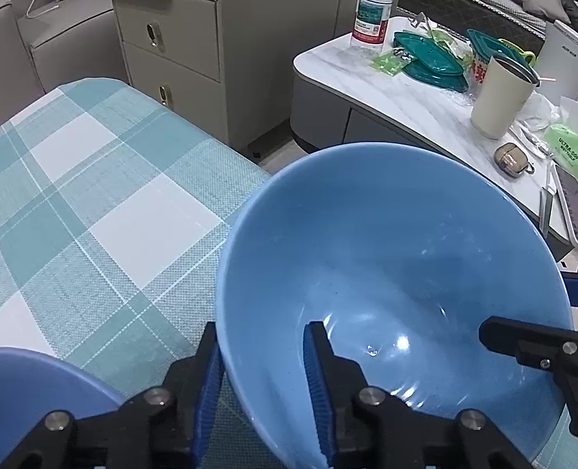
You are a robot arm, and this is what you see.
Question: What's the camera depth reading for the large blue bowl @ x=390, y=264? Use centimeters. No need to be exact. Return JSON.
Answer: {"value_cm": 19}

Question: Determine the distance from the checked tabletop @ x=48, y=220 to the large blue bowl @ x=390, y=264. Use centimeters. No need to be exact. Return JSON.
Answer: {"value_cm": 26}

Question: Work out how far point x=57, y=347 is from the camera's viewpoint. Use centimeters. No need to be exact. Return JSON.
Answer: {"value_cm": 17}

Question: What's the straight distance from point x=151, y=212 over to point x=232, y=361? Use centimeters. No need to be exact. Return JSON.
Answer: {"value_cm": 17}

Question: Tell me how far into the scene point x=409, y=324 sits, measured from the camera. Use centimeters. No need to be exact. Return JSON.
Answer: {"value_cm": 19}

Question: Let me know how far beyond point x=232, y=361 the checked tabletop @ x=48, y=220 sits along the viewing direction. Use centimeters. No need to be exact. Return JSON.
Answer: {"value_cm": 12}

